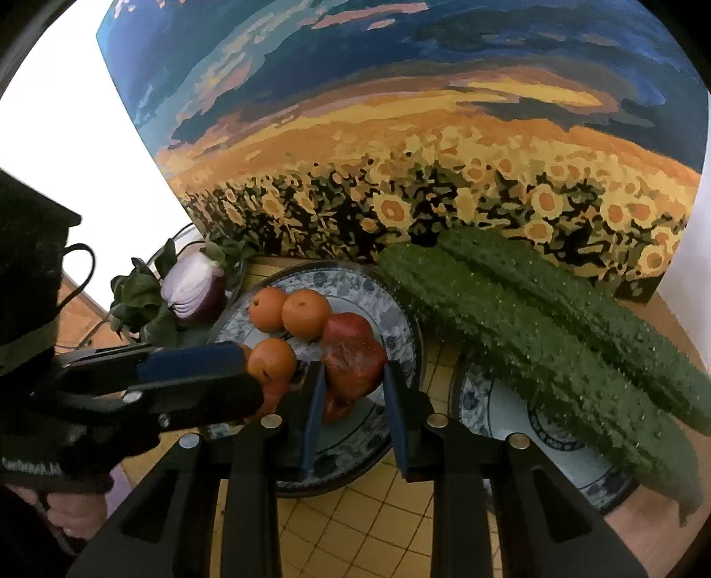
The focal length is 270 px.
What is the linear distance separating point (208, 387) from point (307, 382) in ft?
0.126

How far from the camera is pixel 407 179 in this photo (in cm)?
15.9

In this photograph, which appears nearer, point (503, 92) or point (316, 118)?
point (503, 92)

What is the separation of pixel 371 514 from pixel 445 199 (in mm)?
189

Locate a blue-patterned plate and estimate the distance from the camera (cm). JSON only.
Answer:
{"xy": [403, 331], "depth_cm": 16.6}

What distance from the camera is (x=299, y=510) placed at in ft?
0.397

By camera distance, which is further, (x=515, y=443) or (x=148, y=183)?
(x=148, y=183)

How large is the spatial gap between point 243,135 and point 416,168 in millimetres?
133

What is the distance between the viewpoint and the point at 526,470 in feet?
0.165

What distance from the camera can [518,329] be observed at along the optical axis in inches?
4.08

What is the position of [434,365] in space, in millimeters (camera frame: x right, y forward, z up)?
(49, 159, -47)

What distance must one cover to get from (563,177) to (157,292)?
347 mm

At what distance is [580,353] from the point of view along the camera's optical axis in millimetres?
86

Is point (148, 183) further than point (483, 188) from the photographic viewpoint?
Yes

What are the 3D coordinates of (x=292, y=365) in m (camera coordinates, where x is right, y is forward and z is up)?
(-0.039, 0.163, -0.047)

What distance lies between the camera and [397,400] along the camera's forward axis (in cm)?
8.9

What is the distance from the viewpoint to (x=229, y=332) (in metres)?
0.213

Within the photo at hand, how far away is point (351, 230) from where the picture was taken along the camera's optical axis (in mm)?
213
